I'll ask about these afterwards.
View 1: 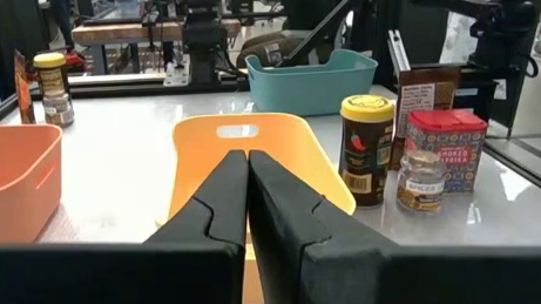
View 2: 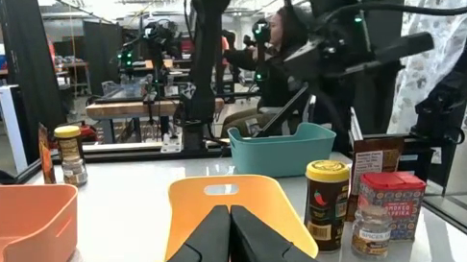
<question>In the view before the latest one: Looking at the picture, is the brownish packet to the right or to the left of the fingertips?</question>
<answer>Right.</answer>
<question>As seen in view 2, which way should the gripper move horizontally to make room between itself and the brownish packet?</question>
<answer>Left.</answer>
